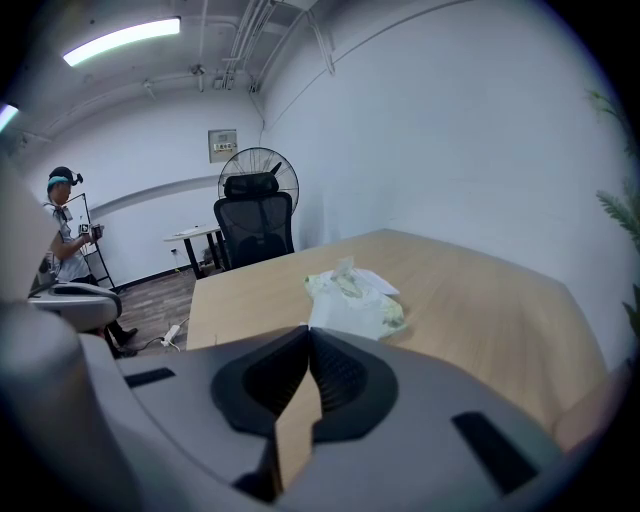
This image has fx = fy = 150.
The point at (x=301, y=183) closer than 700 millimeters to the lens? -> No.
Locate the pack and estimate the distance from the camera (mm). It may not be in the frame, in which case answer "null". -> (x=352, y=289), 238 millimeters
